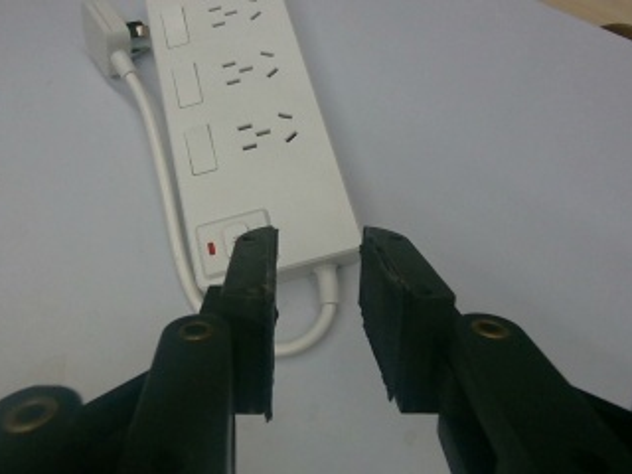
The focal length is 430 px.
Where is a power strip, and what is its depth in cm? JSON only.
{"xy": [257, 172], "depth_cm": 22.7}
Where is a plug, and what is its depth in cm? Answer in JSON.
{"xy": [111, 34], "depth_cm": 25.4}
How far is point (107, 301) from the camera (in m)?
0.24
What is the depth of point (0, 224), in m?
0.26
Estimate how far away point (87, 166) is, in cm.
26.7
